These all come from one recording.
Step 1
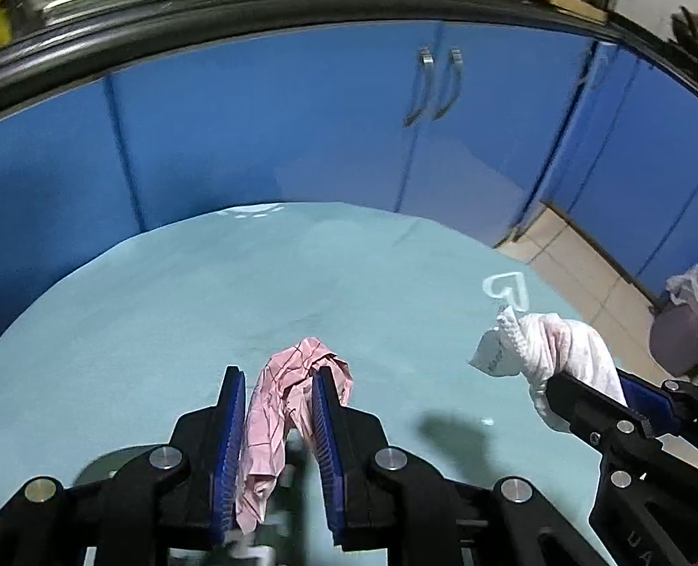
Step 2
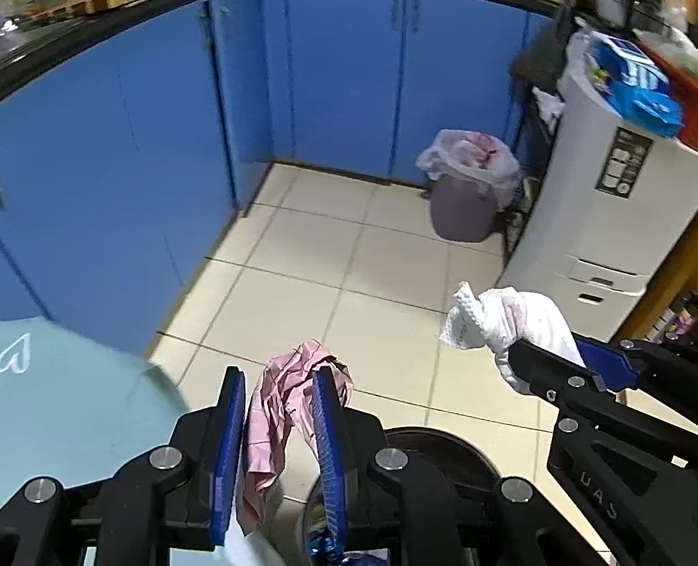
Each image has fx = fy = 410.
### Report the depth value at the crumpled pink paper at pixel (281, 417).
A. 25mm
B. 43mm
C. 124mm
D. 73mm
C

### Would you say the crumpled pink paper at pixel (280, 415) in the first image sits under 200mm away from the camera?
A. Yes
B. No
A

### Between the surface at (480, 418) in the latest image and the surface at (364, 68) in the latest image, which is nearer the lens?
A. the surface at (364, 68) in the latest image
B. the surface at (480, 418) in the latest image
B

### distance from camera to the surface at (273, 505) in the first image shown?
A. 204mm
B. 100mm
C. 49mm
A

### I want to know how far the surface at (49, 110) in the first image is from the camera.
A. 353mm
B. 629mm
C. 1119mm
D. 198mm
D

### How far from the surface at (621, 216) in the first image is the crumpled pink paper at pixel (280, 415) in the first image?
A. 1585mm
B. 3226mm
A

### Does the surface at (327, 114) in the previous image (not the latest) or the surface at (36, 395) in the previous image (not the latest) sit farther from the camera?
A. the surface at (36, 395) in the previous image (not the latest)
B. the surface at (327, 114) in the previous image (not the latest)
B

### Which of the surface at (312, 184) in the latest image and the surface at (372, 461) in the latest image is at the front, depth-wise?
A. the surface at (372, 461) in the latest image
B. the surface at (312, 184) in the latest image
A

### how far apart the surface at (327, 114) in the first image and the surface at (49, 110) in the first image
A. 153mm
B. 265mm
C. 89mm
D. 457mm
B

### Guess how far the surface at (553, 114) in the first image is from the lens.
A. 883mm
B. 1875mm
A

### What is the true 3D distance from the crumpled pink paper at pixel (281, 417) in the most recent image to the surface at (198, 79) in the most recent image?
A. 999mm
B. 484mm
A

